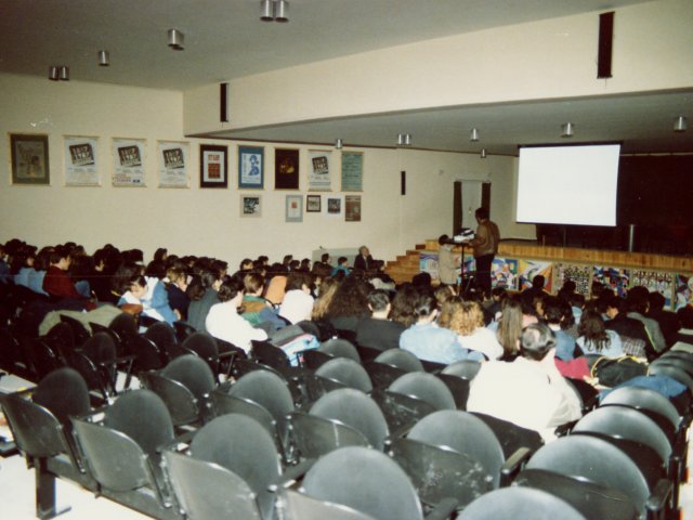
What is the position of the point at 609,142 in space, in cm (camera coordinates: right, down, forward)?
(529, -237, 1188)

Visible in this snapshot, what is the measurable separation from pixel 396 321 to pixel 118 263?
15.0 ft

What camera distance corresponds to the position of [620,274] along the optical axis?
37.5 ft

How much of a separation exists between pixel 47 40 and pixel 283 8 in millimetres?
3483

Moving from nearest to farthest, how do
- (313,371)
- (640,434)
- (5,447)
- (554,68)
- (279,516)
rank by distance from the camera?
(279,516)
(640,434)
(5,447)
(313,371)
(554,68)

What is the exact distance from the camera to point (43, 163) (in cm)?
959

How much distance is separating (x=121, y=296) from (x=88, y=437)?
12.1 ft

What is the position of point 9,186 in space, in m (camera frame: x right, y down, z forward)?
(-5.32, -1.15, 9.30)

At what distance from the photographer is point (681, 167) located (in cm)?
1484

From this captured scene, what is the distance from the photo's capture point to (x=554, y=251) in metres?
12.3

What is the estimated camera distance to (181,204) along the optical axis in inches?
438

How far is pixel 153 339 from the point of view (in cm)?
487

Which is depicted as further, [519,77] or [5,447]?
[519,77]

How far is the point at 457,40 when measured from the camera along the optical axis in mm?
6195

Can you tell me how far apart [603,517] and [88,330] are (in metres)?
4.29

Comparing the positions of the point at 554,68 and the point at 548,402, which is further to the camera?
the point at 554,68

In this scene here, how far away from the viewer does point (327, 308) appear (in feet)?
18.6

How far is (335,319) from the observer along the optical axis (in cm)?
559

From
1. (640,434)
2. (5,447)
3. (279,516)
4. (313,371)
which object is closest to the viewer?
(279,516)

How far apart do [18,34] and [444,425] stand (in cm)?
656

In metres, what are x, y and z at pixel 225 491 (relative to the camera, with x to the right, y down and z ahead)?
(-0.47, 0.90, 2.30)

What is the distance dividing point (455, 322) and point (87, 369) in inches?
112

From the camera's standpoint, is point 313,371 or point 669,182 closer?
point 313,371
